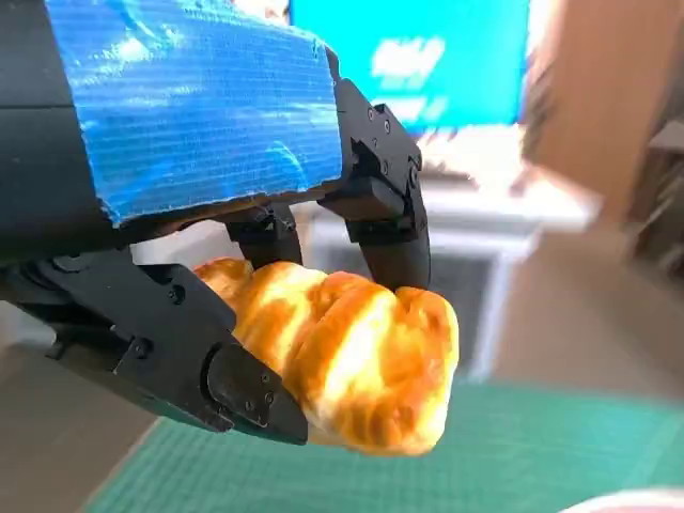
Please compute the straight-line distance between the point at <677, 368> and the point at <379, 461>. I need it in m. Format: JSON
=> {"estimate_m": 1.815}
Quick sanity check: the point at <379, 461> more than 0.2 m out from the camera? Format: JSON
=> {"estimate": true}
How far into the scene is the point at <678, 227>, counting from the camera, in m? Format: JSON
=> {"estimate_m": 2.246}
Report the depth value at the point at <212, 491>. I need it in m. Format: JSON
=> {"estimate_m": 0.256}
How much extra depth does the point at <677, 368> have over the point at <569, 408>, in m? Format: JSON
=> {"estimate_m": 1.227}
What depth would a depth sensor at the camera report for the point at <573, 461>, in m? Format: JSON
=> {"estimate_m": 0.293}
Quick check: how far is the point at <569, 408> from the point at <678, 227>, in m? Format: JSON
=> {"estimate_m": 2.525}
